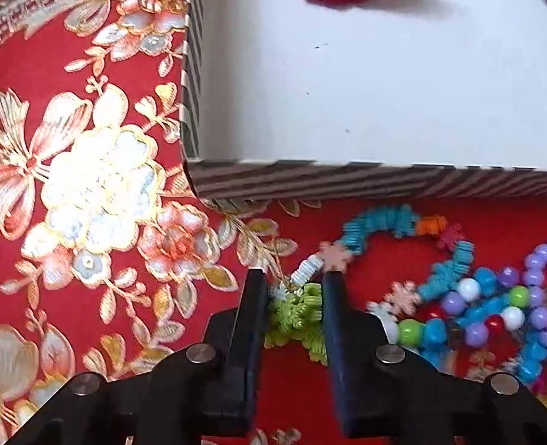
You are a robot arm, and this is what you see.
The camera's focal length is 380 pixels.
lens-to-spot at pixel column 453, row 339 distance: 12.8cm
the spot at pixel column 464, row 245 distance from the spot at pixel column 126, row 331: 13.5cm
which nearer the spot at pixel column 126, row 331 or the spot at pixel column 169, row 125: the spot at pixel column 126, row 331
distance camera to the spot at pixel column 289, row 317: 12.7cm
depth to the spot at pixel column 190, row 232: 13.8cm
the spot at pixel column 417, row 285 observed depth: 13.8cm
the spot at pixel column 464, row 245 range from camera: 14.0cm
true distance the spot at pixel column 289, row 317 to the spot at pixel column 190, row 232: 4.7cm
